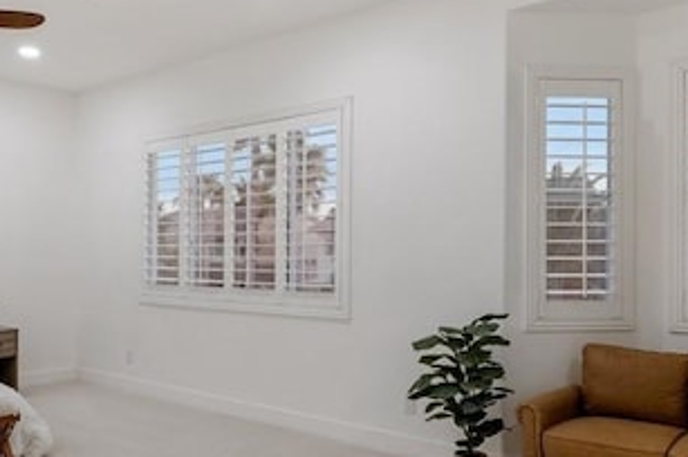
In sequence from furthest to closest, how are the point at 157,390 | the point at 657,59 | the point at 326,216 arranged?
the point at 157,390, the point at 326,216, the point at 657,59

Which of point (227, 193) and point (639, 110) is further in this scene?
point (227, 193)

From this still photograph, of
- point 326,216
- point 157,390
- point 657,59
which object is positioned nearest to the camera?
point 657,59

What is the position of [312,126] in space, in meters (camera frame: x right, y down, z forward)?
(-0.24, -0.73, 4.86)

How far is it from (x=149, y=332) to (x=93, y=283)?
3.31 feet

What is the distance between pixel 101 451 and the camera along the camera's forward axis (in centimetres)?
417

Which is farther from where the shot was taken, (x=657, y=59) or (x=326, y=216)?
(x=326, y=216)

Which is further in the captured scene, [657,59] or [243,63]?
[243,63]

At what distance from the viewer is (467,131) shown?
4.14 m

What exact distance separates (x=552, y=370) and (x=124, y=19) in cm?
362

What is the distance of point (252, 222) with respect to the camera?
5.17 meters

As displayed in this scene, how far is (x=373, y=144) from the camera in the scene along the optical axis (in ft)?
14.9

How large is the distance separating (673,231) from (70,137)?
539cm

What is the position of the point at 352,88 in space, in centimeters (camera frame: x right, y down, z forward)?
(5, -96, 466)

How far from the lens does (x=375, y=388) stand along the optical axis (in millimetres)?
4444

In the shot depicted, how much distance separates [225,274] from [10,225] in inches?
90.5

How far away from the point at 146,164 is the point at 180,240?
0.83 m

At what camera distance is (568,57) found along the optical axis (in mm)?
4084

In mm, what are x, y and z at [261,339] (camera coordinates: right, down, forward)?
(-646, 850, 5064)

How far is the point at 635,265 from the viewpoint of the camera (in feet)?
13.4

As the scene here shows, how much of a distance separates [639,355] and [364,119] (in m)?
2.22

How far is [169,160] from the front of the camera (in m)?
5.82

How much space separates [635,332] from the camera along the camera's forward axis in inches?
160
